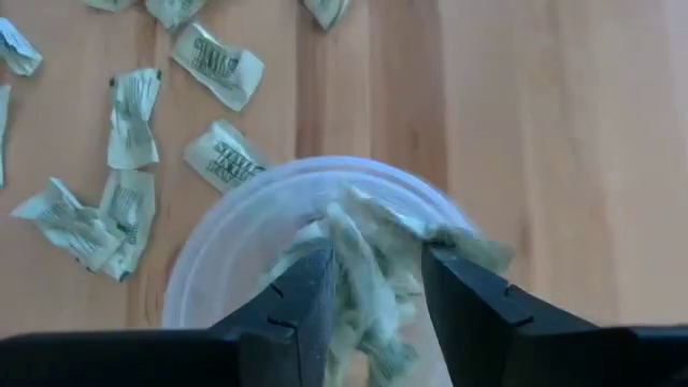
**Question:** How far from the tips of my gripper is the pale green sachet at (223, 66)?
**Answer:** Looks like 16.1 centimeters.

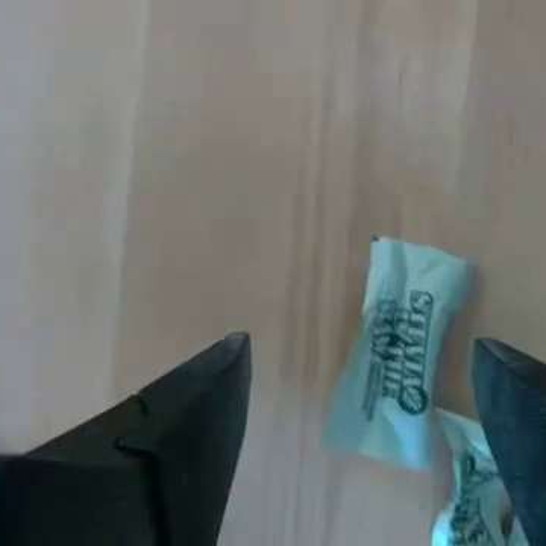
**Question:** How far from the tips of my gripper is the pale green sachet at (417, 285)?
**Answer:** Looks like 3.5 centimeters.

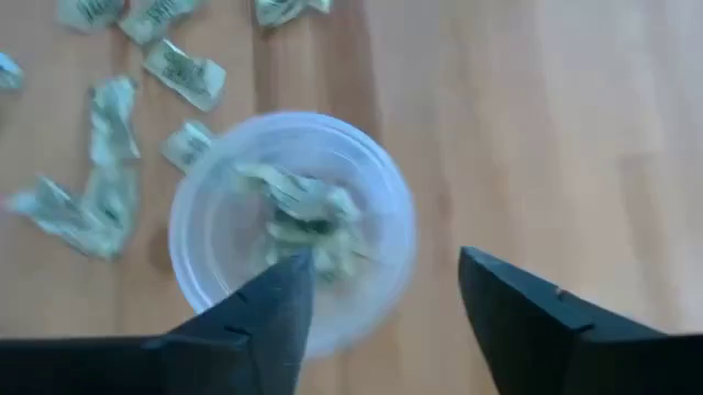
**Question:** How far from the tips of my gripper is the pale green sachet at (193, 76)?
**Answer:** Looks like 21.4 centimeters.

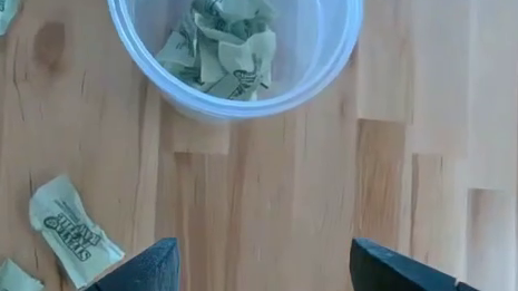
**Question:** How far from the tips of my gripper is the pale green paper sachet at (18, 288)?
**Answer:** Looks like 16.5 centimeters.

